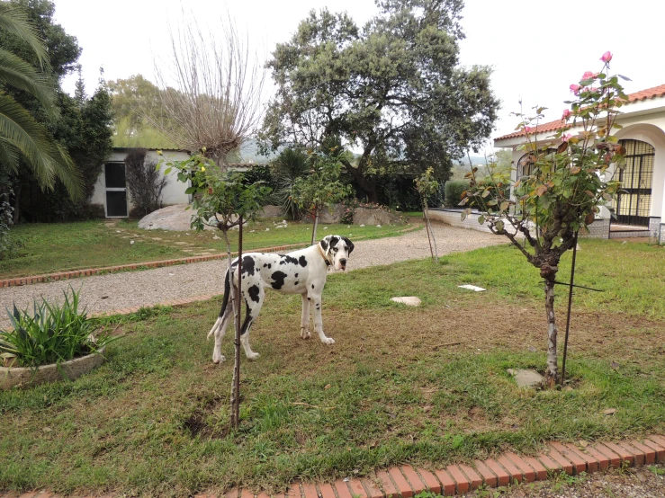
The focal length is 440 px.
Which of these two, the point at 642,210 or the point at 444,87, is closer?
the point at 642,210

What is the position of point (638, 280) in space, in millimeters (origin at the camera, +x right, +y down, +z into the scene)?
(4601, 480, 6645)

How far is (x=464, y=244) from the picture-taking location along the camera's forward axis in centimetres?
1161

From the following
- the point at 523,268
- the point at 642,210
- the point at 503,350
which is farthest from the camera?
the point at 642,210

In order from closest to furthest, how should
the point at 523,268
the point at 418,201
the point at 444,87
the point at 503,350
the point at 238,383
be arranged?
the point at 238,383 → the point at 503,350 → the point at 523,268 → the point at 444,87 → the point at 418,201

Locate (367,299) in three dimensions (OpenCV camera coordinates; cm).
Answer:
(49, 70, 612)

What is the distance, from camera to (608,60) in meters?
2.89

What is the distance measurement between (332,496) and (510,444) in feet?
3.87

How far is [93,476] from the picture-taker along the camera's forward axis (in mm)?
2465

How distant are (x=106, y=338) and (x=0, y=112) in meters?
5.64

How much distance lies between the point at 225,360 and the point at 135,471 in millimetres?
1588

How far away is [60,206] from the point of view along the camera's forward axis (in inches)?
724

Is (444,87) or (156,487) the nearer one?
(156,487)

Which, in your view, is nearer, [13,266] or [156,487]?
[156,487]

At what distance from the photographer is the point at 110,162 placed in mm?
19781

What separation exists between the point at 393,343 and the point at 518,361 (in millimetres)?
1156

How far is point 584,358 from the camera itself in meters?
3.99

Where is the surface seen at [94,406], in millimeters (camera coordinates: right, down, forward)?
(-1764, 1173, 3281)

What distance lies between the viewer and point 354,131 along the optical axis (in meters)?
17.9

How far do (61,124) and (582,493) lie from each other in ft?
64.7

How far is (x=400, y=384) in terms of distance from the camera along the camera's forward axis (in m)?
3.52

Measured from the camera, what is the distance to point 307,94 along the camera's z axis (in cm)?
1761

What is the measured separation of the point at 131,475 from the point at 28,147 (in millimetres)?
7329
